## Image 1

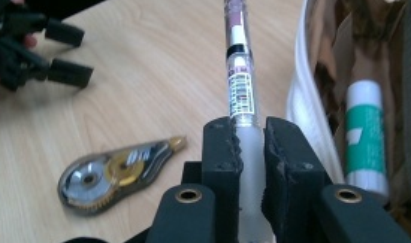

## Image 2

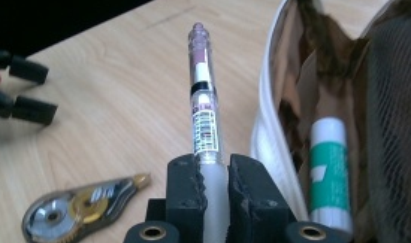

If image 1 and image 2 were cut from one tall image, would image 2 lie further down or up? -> Up.
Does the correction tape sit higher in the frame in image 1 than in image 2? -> Yes.
